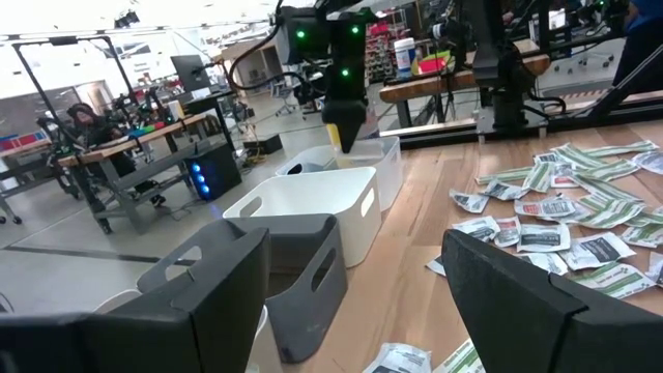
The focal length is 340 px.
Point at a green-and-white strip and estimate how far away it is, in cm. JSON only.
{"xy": [620, 169], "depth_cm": 45.7}
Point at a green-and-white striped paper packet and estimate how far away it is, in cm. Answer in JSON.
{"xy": [537, 180], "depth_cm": 48.5}
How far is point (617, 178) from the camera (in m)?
0.441
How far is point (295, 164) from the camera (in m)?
0.634
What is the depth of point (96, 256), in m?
2.899
